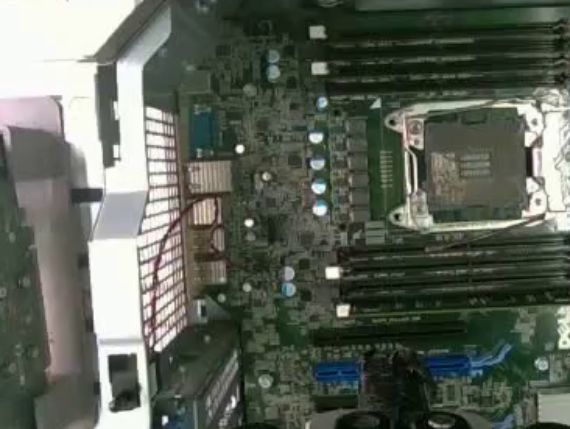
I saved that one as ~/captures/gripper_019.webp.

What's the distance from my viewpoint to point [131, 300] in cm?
About 22 centimeters

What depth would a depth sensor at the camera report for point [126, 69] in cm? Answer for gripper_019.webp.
About 23 centimeters

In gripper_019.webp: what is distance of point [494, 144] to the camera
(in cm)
About 34 centimeters

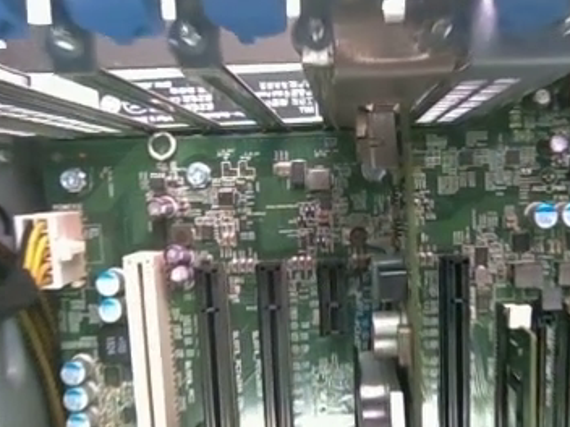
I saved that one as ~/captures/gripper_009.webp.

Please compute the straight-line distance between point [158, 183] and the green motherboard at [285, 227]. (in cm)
About 4 centimeters

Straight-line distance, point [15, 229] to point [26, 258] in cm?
About 3 centimeters

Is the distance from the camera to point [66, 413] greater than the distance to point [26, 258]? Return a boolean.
True

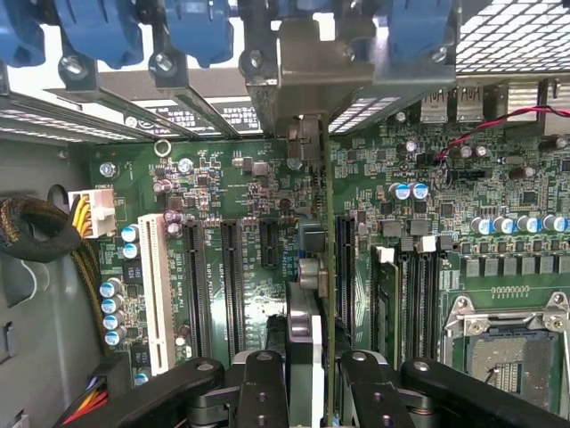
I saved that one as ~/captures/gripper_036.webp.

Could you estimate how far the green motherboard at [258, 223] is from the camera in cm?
About 19 centimeters

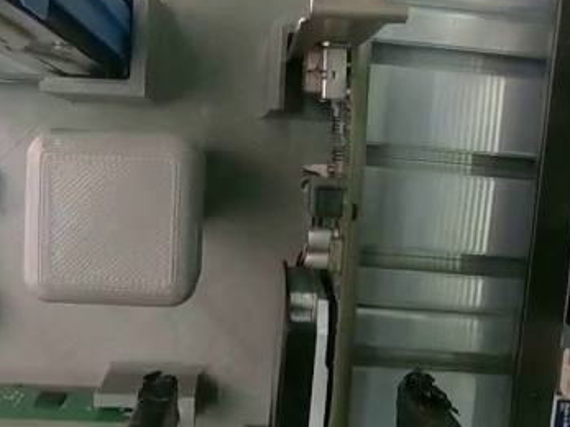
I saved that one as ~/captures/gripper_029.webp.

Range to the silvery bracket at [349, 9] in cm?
About 13 centimeters

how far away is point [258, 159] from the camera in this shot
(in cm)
About 25 centimeters

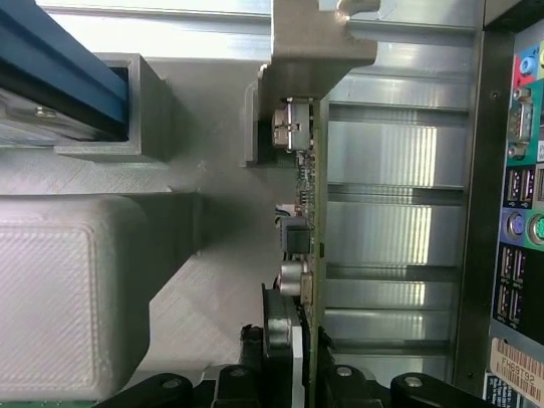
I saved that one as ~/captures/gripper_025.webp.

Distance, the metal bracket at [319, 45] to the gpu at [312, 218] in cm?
About 5 centimeters

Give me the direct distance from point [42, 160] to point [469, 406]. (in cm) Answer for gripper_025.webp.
About 19 centimeters

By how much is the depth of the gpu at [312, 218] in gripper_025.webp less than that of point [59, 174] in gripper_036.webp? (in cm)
5 centimeters

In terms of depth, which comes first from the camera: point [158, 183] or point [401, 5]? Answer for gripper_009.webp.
Point [401, 5]

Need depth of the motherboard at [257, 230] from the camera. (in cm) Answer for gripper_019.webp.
About 36 centimeters

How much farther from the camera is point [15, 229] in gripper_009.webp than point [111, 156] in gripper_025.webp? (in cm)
6 centimeters

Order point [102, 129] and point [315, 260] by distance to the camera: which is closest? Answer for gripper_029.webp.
Point [315, 260]

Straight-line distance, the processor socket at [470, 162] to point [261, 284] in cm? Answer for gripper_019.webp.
About 14 centimeters

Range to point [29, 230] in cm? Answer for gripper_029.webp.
About 11 centimeters

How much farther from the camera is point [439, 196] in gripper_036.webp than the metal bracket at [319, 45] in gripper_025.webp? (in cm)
11 centimeters

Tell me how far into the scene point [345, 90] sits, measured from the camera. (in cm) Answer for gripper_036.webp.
About 8 centimeters

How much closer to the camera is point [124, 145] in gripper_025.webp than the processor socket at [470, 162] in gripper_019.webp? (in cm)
19 centimeters

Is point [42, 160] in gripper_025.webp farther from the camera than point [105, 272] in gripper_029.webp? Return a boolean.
True

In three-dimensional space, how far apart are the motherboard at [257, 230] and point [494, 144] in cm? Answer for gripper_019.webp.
About 15 centimeters

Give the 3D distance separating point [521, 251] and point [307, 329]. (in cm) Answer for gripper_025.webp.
About 11 centimeters

